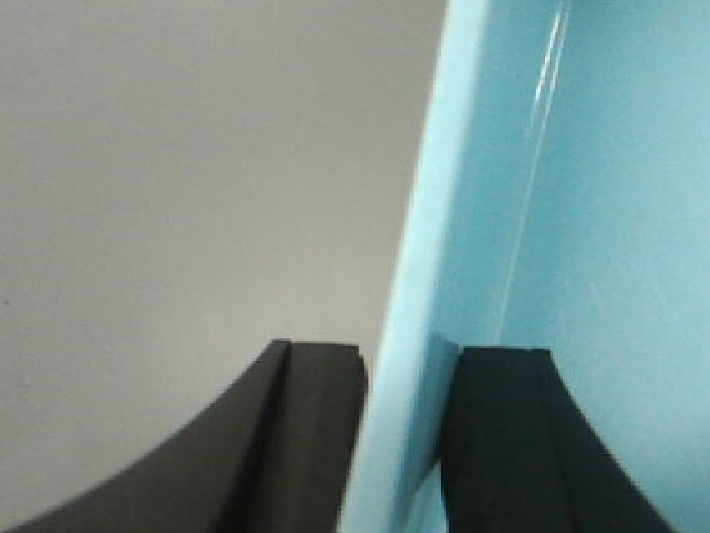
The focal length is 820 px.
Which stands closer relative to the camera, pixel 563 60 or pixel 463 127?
pixel 463 127

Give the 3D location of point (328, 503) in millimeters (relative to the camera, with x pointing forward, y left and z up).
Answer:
(87, 3, -24)

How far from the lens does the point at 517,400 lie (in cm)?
10.0

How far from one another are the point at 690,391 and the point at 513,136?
0.07m

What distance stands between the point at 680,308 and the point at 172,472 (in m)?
0.12

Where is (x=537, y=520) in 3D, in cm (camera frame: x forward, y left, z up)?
(7.9, -1.7, -2.4)

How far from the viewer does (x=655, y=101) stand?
17.3 cm

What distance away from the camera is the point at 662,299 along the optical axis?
0.17 meters

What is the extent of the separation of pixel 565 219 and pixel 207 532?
0.420 feet

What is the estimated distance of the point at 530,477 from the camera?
0.09 m

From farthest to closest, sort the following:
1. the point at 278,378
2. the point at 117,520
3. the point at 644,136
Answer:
the point at 644,136 > the point at 278,378 > the point at 117,520

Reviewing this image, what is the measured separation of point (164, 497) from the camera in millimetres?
79

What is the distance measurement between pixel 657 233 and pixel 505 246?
32mm

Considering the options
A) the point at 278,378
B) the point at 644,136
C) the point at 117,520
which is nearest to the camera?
the point at 117,520

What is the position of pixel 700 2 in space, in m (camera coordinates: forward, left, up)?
(0.173, -0.075, 0.057)

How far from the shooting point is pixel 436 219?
4.15 inches

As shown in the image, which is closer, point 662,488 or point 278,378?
point 278,378

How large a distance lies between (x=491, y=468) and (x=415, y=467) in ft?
0.04

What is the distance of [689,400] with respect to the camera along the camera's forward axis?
0.575 feet

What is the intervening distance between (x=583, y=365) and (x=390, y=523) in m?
0.10

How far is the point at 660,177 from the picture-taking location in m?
0.17

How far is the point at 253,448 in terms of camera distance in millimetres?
90

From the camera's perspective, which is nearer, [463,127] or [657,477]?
[463,127]
